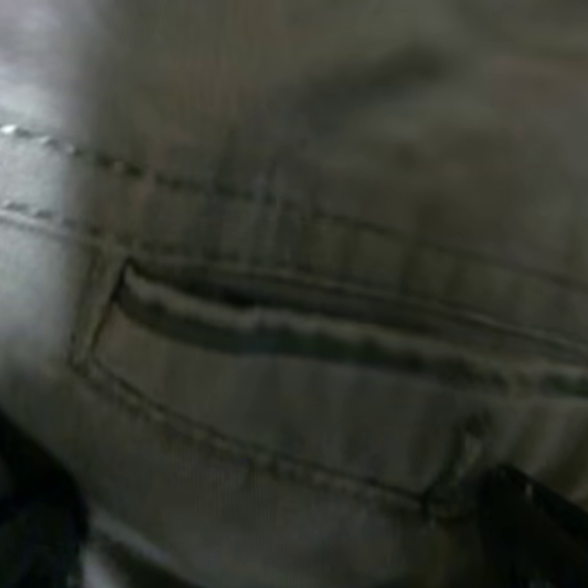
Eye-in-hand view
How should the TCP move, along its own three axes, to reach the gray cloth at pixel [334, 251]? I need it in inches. It's 0.4 in to the right, 1.5 in up and 0.8 in forward.
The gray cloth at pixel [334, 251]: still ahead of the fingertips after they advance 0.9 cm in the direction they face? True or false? true
